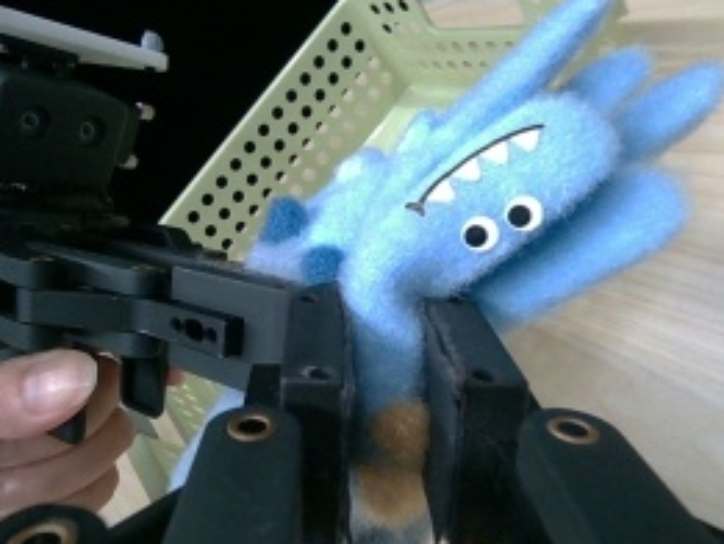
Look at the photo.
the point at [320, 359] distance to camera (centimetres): 7.7
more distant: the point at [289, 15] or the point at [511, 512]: point at [289, 15]
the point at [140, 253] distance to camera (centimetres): 16.3
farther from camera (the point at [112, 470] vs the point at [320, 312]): point at [112, 470]
